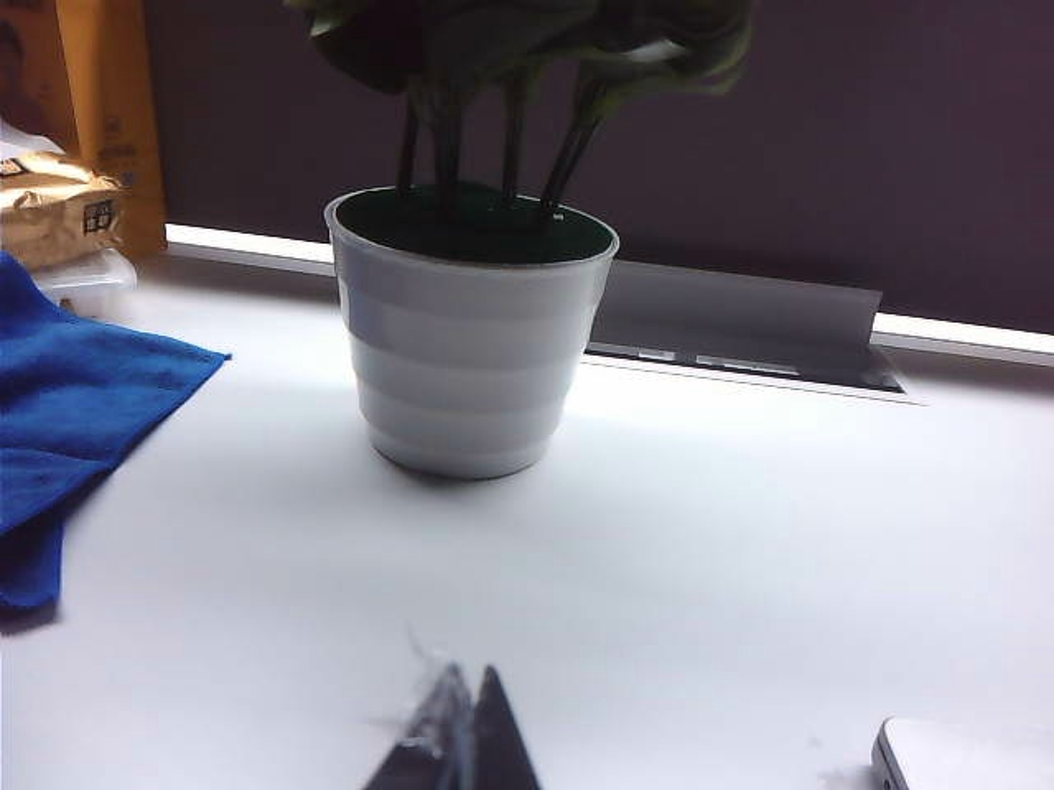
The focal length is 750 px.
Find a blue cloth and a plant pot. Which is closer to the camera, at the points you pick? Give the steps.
Blue cloth: at (86, 385), depth: about 45.3 cm
Plant pot: at (466, 349), depth: about 36.6 cm
Comparison: 36.6 < 45.3
Closer to the camera: plant pot
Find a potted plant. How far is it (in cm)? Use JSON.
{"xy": [473, 280], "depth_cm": 34.5}
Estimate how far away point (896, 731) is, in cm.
27.3
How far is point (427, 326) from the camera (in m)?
0.361
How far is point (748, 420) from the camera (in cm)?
52.3
